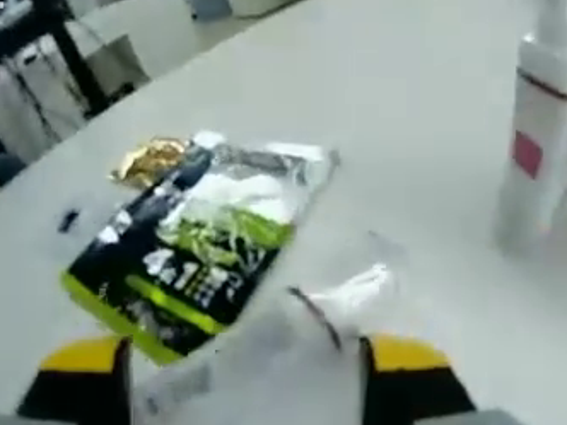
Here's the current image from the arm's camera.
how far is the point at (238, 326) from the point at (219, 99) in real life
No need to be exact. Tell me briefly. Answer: Approximately 10 inches.
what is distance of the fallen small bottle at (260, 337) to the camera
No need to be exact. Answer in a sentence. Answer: I'd say 6 inches.
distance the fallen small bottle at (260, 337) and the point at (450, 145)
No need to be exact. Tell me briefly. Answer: About 6 inches apart.
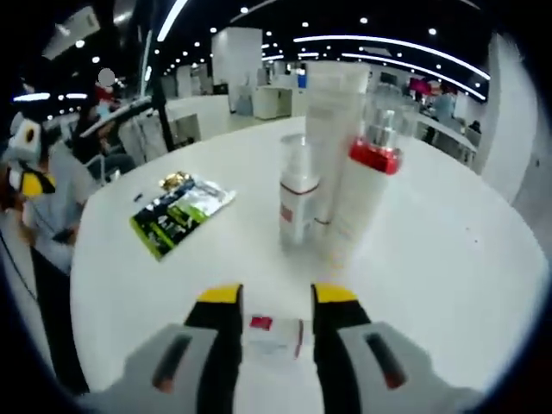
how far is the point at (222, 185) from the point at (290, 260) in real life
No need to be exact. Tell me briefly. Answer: Approximately 7 inches.
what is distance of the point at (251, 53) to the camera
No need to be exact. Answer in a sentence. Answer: I'd say 117 inches.
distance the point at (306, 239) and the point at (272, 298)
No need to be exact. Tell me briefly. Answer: About 3 inches apart.
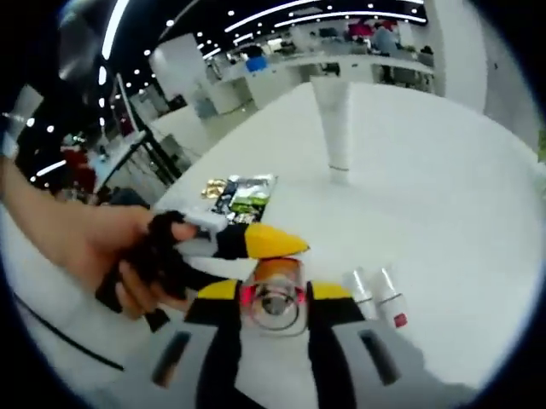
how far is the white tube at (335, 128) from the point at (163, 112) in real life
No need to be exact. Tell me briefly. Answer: Approximately 216 inches.
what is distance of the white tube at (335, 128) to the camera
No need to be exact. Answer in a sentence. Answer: I'd say 9 inches.
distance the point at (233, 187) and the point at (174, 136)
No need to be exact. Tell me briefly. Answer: About 67 inches apart.
